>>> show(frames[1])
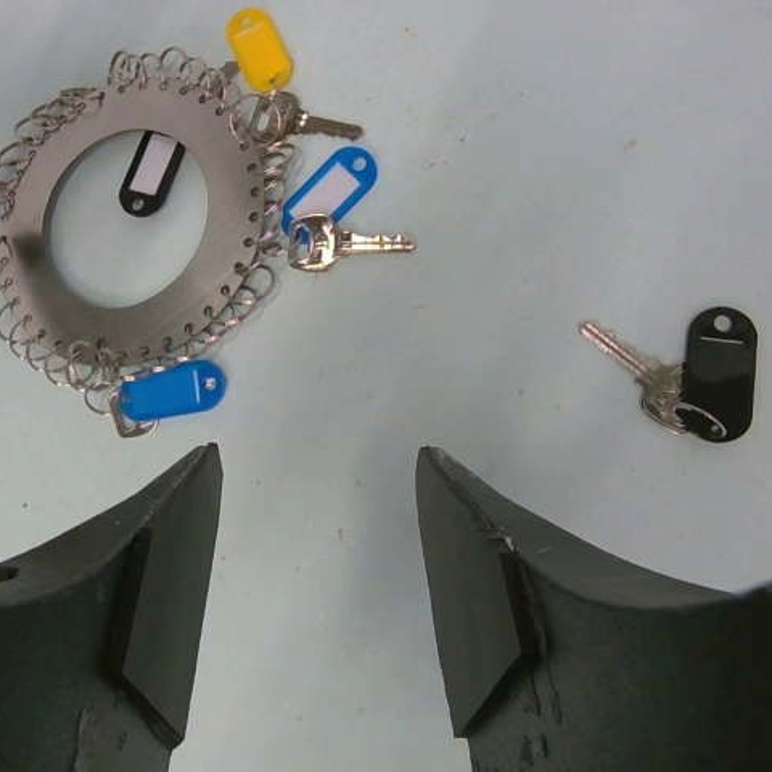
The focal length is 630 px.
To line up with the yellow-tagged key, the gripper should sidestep left.
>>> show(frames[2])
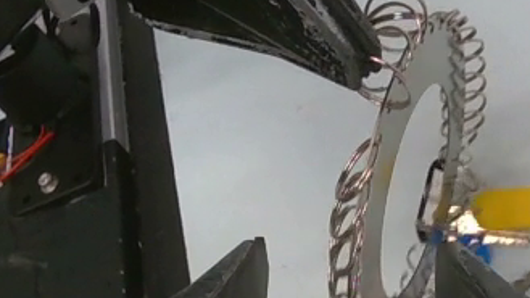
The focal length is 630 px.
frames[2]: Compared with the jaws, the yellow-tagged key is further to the right in the image.
